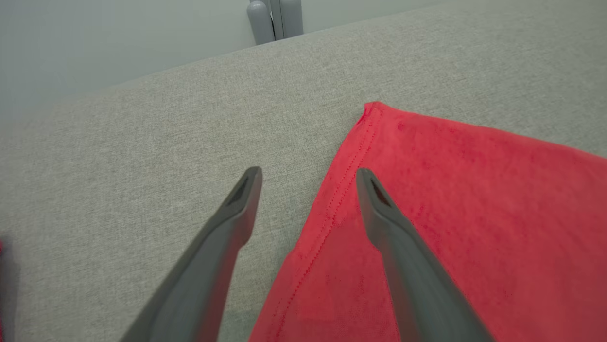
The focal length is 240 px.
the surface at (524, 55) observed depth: 8.2 in
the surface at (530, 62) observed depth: 8.1 in
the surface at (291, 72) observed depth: 8.3 in
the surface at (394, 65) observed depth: 8.2 in
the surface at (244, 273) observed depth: 5.7 in
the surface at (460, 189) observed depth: 6.0 in
